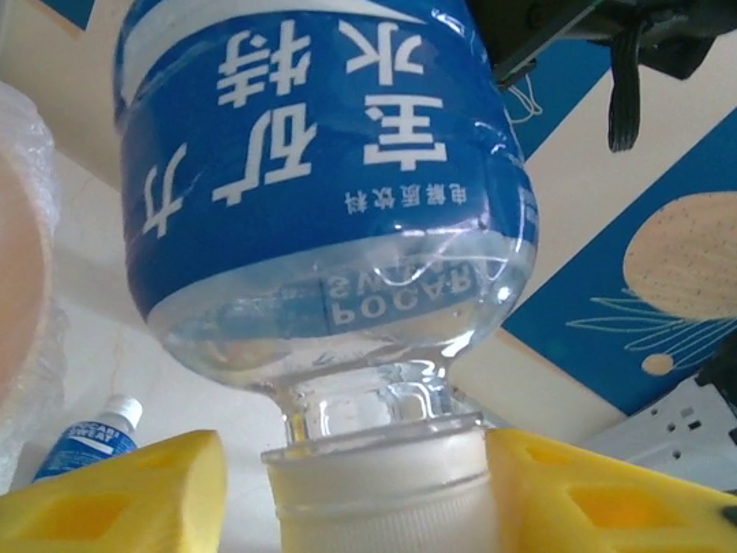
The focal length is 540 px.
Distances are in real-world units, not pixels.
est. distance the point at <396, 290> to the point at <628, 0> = 5.1 inches
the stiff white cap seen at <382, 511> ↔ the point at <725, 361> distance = 15.5 inches
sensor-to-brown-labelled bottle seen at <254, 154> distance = no brown-labelled bottle visible
